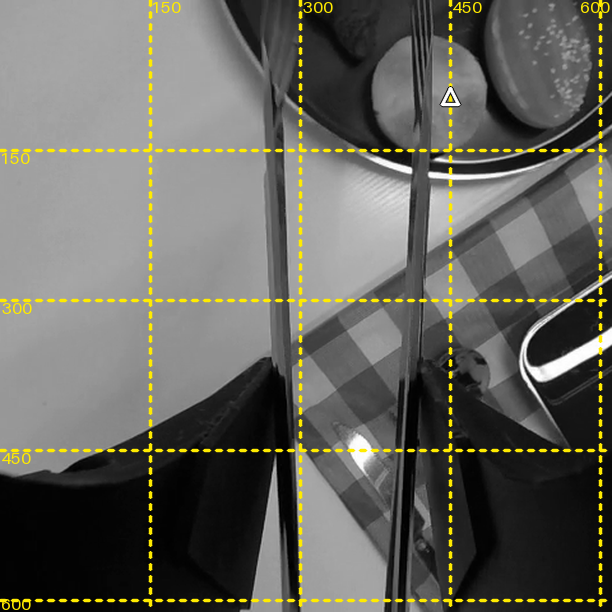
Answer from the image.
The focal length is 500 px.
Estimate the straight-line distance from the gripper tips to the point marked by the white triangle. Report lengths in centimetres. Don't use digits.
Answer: Nineteen centimetres
